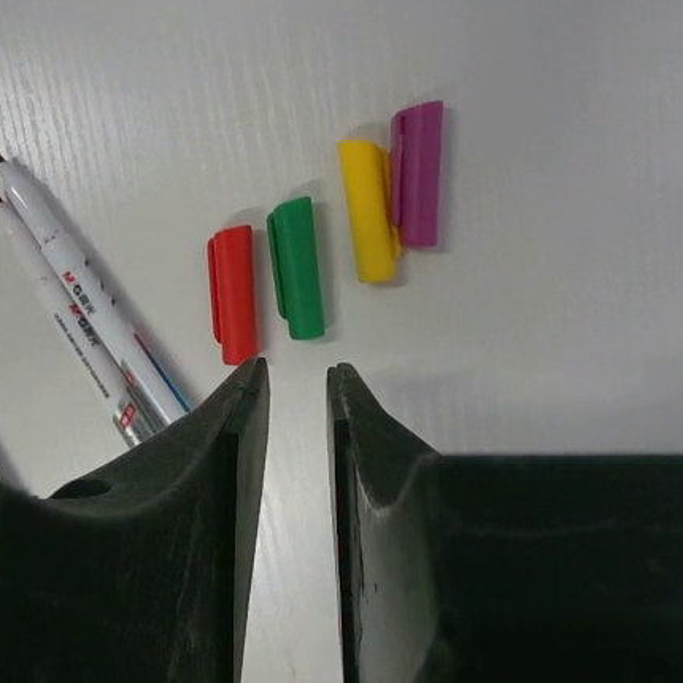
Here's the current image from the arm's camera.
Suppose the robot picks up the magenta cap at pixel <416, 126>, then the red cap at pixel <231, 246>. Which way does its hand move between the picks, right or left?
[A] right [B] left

B

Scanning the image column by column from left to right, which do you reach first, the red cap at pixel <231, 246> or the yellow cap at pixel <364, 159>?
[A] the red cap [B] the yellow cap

A

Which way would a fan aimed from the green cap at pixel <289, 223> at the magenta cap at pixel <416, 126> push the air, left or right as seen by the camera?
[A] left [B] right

B

